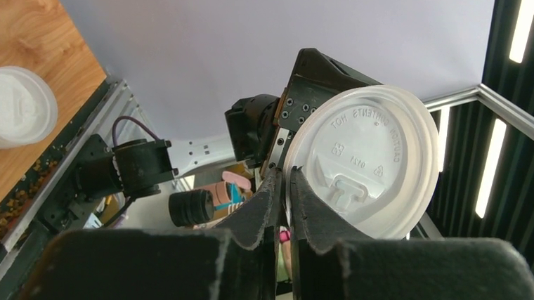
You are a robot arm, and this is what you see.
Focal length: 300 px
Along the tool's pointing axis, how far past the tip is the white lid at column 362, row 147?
0.016 metres
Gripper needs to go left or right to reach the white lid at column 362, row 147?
Right
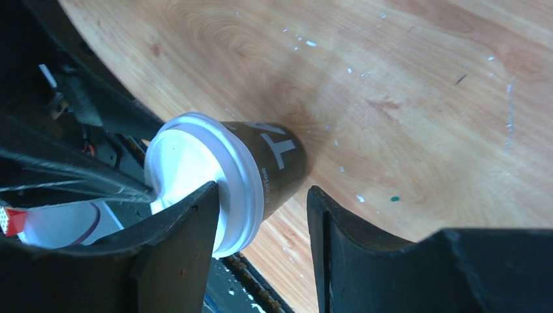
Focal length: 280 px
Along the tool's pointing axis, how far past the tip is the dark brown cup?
0.045 metres
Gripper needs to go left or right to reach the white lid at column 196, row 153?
Left
